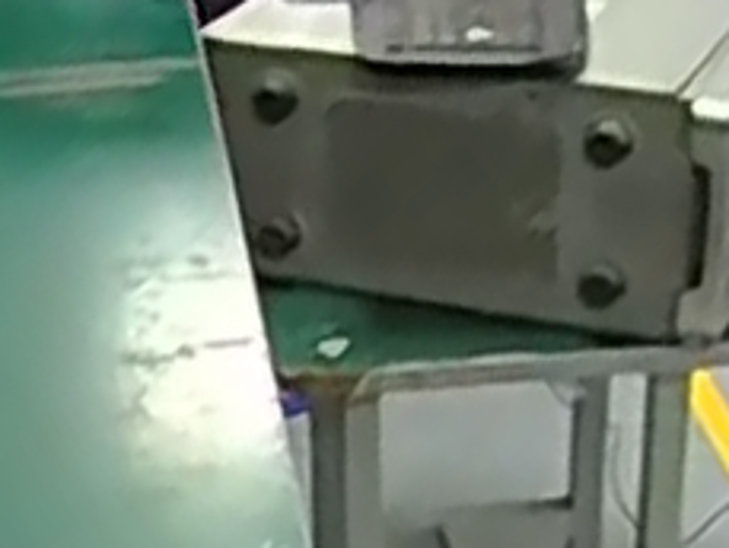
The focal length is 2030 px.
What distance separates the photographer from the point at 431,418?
6.206 feet

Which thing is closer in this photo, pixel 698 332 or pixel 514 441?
pixel 698 332

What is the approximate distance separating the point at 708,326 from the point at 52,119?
1.596 feet

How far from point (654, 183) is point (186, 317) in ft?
1.67

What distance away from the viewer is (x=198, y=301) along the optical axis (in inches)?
36.97

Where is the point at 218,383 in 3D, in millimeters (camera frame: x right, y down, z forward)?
(-64, 48, 883)

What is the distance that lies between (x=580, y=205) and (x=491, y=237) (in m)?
0.08

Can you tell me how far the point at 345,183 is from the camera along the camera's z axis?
1454 mm

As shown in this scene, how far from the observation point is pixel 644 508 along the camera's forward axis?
1.59 m

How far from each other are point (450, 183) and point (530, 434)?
46.6cm

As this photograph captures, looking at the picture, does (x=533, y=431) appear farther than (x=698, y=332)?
Yes

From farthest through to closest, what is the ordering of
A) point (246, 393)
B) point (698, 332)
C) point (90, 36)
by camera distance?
point (698, 332)
point (90, 36)
point (246, 393)

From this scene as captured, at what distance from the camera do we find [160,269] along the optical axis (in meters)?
0.98

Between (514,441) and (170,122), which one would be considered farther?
(514,441)

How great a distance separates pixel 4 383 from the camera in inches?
35.78

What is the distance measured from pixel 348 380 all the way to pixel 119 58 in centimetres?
30.7

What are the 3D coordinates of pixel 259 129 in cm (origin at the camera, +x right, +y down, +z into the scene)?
(-7.4, -10.2, 143.8)

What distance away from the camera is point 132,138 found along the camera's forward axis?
43.39 inches

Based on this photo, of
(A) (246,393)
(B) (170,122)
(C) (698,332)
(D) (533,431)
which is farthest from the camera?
(D) (533,431)

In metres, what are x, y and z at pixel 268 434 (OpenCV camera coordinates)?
(-0.040, 0.068, 0.853)

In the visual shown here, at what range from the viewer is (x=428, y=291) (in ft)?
4.72

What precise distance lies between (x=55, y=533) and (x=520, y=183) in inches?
25.33

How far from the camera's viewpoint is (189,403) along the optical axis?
880mm
